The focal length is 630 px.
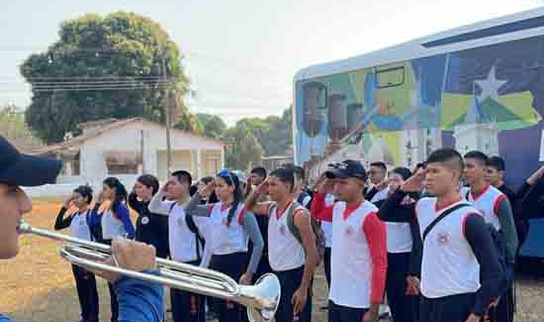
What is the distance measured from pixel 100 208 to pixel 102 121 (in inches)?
1355

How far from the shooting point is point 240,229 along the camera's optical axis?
6084mm

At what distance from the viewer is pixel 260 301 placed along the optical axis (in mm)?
2477

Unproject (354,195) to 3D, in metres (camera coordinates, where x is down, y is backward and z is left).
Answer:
(0.26, -4.69, -0.62)

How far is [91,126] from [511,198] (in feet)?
126

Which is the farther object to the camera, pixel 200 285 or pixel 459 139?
pixel 459 139

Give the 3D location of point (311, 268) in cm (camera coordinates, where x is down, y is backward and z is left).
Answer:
(86, -499, -31)

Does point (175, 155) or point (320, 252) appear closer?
point (320, 252)

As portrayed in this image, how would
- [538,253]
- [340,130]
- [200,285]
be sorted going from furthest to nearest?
1. [340,130]
2. [538,253]
3. [200,285]

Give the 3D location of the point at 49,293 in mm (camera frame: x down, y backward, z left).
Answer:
(2276, -10956, 3784)

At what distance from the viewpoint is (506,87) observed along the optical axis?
8.96m

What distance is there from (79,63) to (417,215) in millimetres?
39851

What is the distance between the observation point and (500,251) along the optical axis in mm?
4923

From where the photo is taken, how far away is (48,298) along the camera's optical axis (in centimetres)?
1055

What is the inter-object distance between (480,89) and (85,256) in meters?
8.16

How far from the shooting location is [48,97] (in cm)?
4151

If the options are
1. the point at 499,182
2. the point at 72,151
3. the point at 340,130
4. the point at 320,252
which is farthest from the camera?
the point at 72,151

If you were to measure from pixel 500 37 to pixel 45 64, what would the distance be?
37911mm

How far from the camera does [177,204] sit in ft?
22.4

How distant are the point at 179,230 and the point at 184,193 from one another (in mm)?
414

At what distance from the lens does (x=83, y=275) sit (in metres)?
8.48

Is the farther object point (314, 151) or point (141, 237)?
point (314, 151)

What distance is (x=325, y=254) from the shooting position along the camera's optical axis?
820 centimetres
